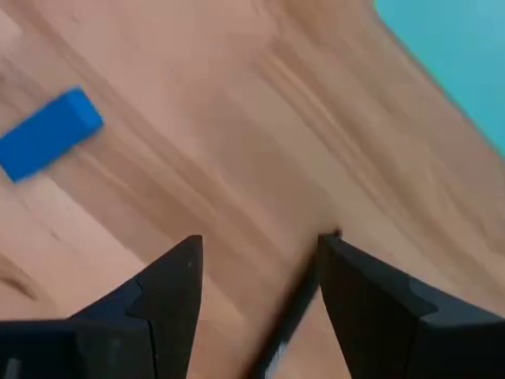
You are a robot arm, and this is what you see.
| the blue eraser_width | 0.022m |
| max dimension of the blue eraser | 0.051m |
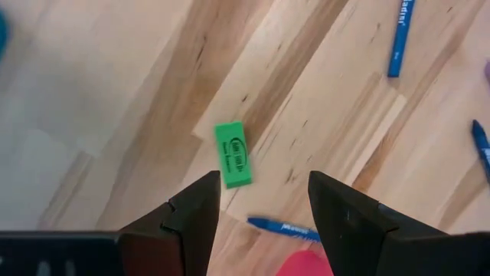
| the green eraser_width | 0.020m |
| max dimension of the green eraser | 0.047m |
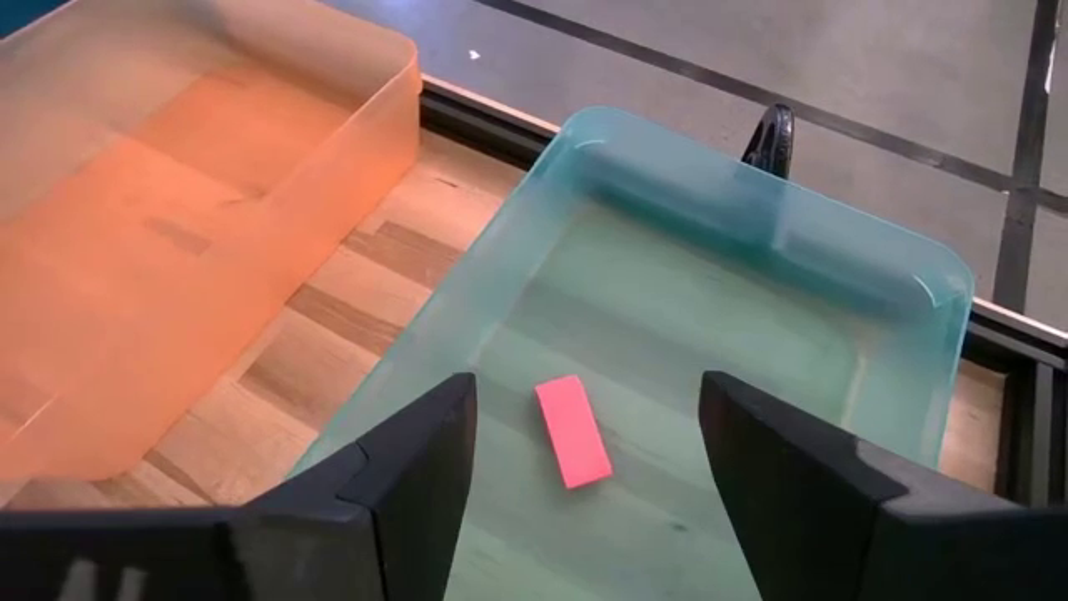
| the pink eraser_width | 0.020m |
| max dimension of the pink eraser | 0.047m |
